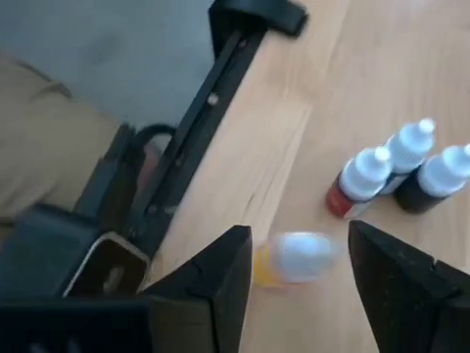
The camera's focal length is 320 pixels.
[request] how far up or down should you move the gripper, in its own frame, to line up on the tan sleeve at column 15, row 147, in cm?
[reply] 4.1 down
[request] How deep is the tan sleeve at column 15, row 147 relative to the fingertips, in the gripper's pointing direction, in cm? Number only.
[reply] 26.2
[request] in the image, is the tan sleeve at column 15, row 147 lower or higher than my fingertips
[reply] higher
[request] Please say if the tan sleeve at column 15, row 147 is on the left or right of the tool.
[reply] left
